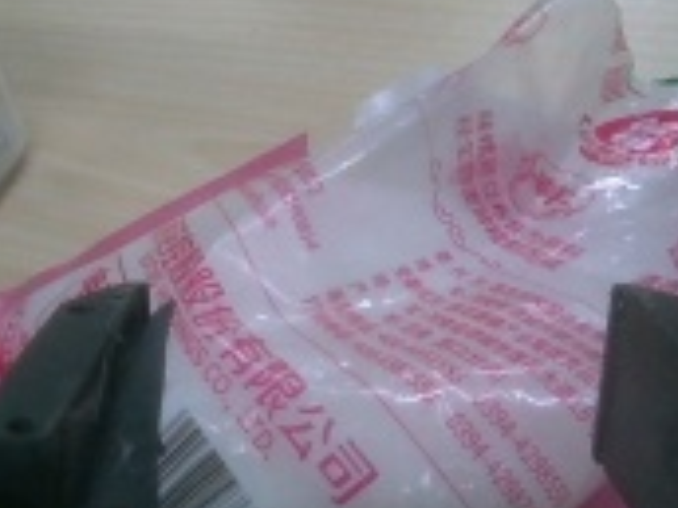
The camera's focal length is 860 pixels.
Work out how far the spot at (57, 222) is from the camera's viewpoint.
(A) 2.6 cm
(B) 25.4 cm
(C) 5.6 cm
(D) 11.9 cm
B
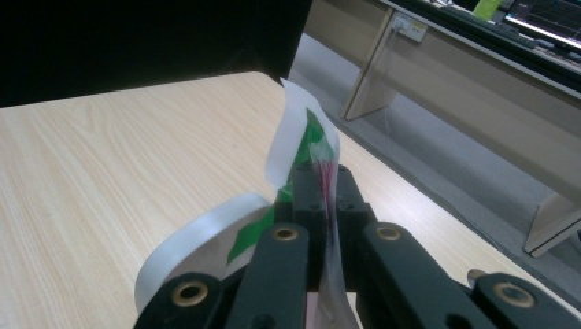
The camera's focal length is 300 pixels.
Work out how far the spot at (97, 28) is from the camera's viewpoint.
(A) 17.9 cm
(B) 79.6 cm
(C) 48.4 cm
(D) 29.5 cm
B
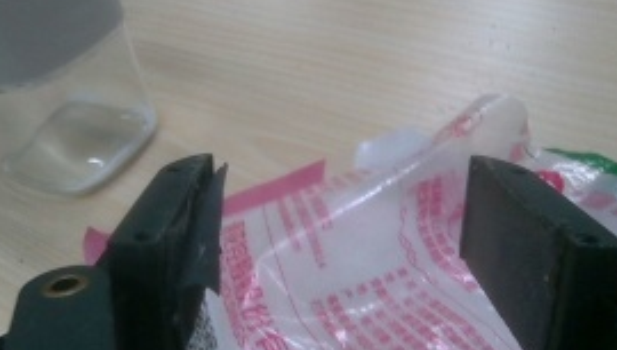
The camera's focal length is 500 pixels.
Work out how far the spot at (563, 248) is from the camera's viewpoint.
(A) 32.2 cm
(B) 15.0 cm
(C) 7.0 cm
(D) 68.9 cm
C
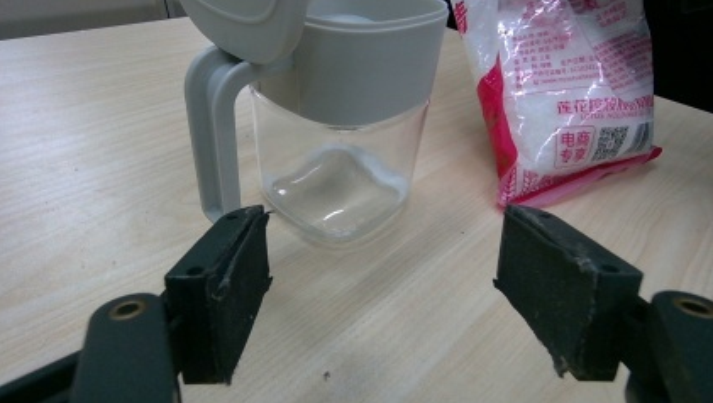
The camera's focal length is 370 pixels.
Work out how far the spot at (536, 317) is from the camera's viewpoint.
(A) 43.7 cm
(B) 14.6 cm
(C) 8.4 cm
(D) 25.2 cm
C
